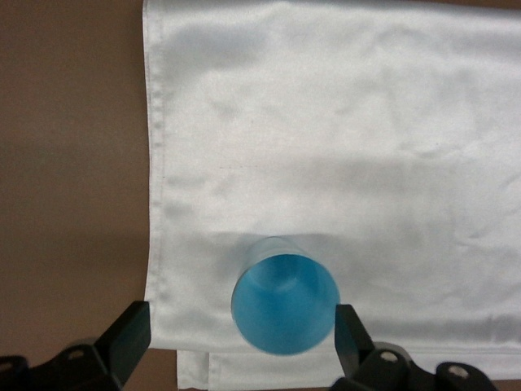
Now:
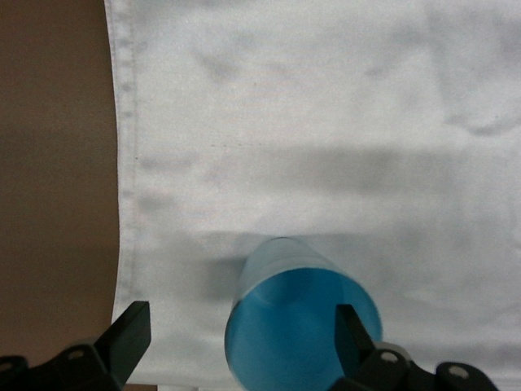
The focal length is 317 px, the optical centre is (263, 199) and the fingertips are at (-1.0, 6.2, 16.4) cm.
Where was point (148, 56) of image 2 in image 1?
[174, 103]
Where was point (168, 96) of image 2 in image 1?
[188, 131]
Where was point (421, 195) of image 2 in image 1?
[380, 204]
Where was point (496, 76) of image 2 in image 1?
[436, 114]
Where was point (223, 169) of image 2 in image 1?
[228, 184]
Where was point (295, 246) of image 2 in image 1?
[282, 242]
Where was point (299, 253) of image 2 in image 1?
[285, 246]
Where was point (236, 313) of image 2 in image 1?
[237, 295]
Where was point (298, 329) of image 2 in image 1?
[285, 305]
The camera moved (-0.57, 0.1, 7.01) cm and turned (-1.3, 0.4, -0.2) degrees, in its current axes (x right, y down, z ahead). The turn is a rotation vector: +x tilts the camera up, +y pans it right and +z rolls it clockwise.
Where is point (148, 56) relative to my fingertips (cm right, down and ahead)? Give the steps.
Same point in image 1: (174, 103)
Lens distortion: small
Corrected for the turn = (174, 103) rotated by (1.3, -0.4, 0.2) degrees = (171, 95)
Parallax in y = 95 - 56 = 39 px
Pixels from centre = 95 - 199 = -104 px
Depth = (focal length × move down - pixels from centre × move ahead) / parallax = (317 × 0.1 - (-104) × 7.01) / 39 = (31.7 - (-729.04)) / 39 = 760.74 / 39 = 19.5 cm
Right of the camera = (x - centre x) × depth / focal length = (148 - 263) × 19.5 / 317 = -7.1 cm
Down from the camera = (y - centre y) × depth / focal length = (56 - 199) × 19.5 / 317 = -8.8 cm
Offset = (right, down, depth) - fingertips = (-7.1, -8.8, 19.5) - (-1.0, 6.2, 16.4) = (-6.1, -15.0, 3.1) cm
If I closed now, would that point be between the fingertips? no
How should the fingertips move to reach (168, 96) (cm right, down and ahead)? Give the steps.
Same point in image 1: (188, 131)
Lens distortion: small
Corrected for the turn = (188, 131) rotated by (1.3, -0.4, 0.2) degrees = (186, 123)
Parallax in y = 123 - 96 = 27 px
Pixels from centre = 123 - 199 = -76 px
Depth = (focal length × move down - pixels from centre × move ahead) / parallax = (317 × 0.1 - (-76) × 7.01) / 27 = (31.7 - (-532.76)) / 27 = 564.46 / 27 = 20.9 cm
Right of the camera = (x - centre x) × depth / focal length = (168 - 263) × 20.9 / 317 = -6.3 cm
Down from the camera = (y - centre y) × depth / focal length = (96 - 199) × 20.9 / 317 = -6.8 cm
Offset = (right, down, depth) - fingertips = (-6.3, -6.8, 20.9) - (-1.0, 6.2, 16.4) = (-5.3, -13.0, 4.5) cm
If I closed now, would that point be between the fingertips? no
